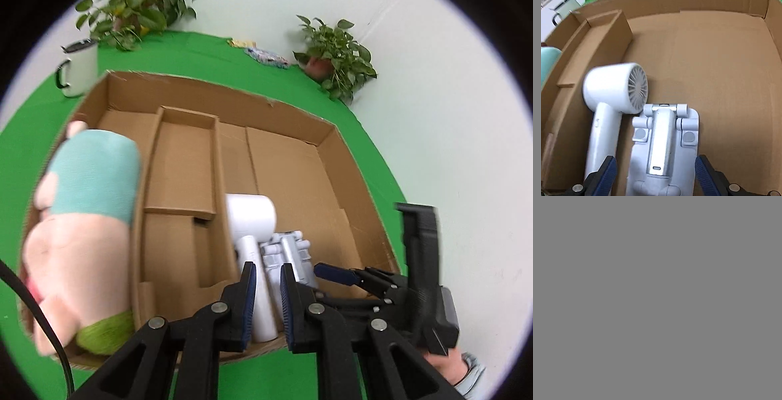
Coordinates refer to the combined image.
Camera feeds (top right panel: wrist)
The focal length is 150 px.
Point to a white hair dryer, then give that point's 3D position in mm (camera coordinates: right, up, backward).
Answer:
(608, 105), at (-50, -6, -138)

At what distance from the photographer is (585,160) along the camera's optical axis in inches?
5.73

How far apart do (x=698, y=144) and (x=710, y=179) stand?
6.5 centimetres

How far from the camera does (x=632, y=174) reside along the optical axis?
0.407 feet

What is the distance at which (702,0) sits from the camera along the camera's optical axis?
8.86 inches

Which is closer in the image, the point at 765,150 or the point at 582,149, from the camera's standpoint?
the point at 765,150

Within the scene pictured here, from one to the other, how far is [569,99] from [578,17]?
287mm

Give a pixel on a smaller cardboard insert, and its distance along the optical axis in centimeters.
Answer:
(596, 46), 16.4 centimeters

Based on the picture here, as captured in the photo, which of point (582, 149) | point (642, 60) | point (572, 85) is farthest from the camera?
point (642, 60)

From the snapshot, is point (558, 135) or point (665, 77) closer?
point (558, 135)

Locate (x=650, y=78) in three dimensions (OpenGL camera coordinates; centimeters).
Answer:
(-1.4, 2.6, -19.6)

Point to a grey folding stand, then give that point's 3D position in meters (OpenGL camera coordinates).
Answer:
(664, 158), at (0.003, -0.048, -0.114)

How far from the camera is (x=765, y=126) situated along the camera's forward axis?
0.428 feet

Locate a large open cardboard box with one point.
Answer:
[777, 29]

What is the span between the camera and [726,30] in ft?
0.68

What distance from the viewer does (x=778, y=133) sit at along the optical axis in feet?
0.40

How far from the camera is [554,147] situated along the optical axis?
0.11m

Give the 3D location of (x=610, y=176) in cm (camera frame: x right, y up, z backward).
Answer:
(-3.5, -5.2, -8.7)

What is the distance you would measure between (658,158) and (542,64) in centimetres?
20.3

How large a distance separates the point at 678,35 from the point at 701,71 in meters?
0.08

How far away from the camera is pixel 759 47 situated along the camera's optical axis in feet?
0.59
